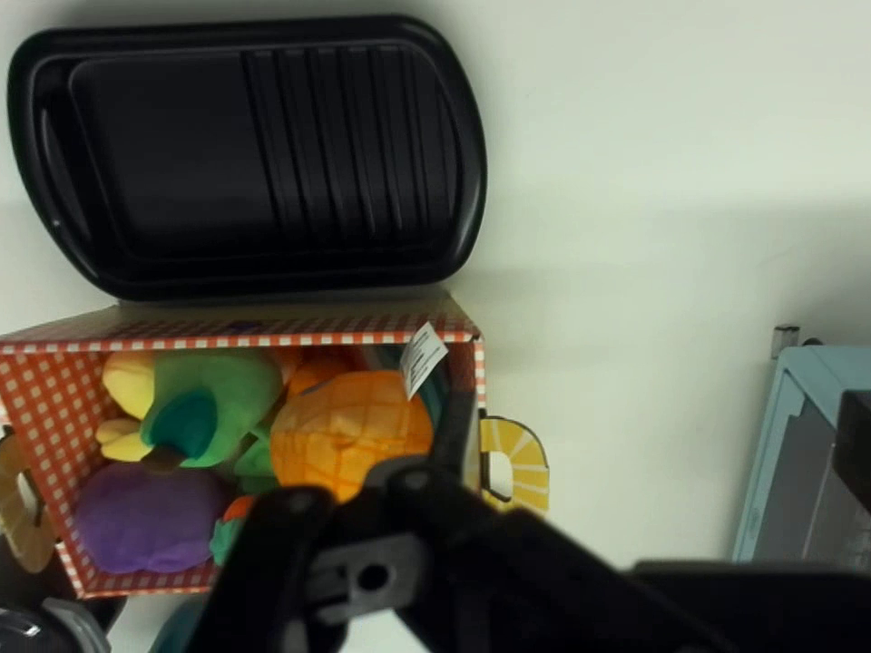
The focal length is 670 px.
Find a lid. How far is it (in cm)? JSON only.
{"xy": [249, 152], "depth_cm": 39.7}
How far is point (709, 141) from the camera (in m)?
0.411
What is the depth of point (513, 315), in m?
0.458
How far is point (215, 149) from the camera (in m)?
0.395
